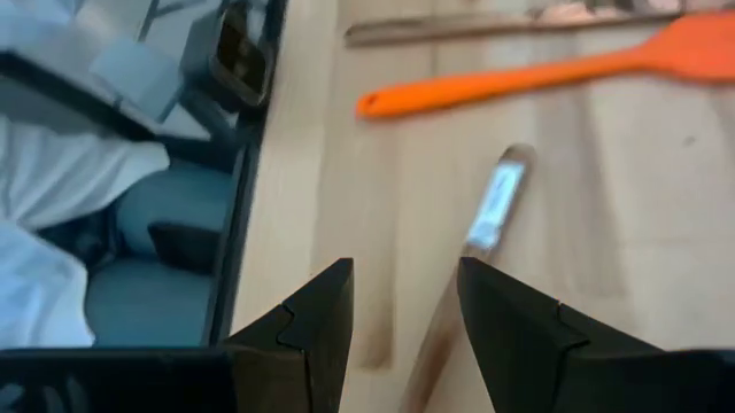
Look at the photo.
**Question:** What's the distance from my viewpoint to pixel (x=660, y=140)?
Options: 1.3 inches | 0.6 inches | 2.8 inches | 6.1 inches
**Answer:** 6.1 inches

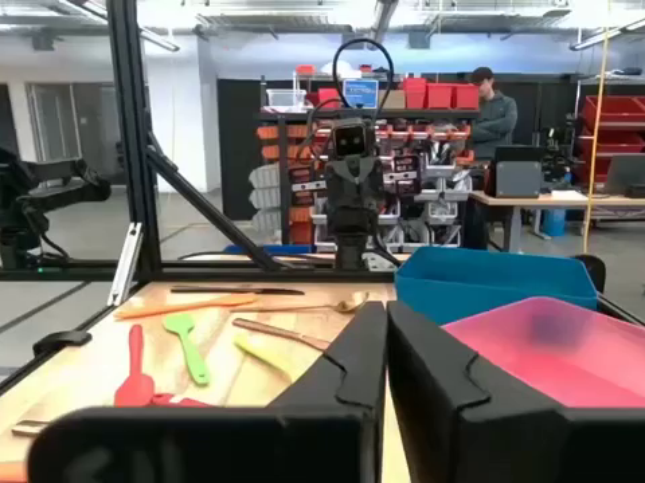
**Question:** What's the distance from my viewpoint to pixel (x=589, y=32)?
Options: 88.3 inches | 182.1 inches | 126.8 inches
**Answer:** 182.1 inches

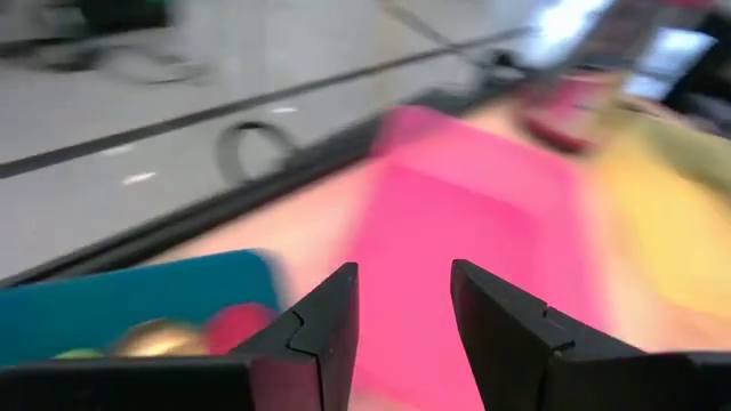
**Question:** What's the distance from my viewpoint to pixel (x=114, y=57)?
Options: 69.2 inches | 40.5 inches | 118.3 inches | 23.7 inches
**Answer:** 69.2 inches

